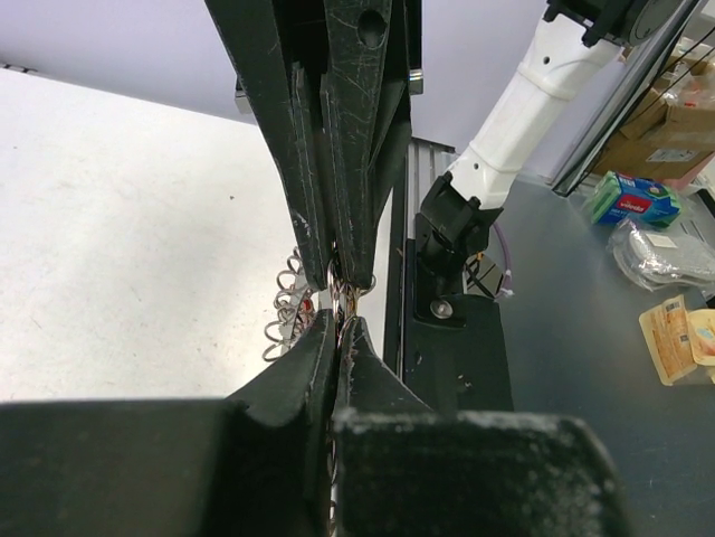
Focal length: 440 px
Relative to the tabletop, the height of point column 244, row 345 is 0.0 cm.
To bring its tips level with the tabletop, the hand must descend 32.8 cm.
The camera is 45.4 cm above the tabletop.
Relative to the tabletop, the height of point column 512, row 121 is 24.2 cm.
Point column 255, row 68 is 38.7 cm above the tabletop.
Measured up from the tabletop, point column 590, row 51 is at 32.5 cm.
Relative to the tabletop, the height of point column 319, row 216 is 35.5 cm.
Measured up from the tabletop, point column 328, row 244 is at 34.7 cm.
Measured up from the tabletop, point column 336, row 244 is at 34.6 cm.
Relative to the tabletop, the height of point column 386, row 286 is 0.0 cm.
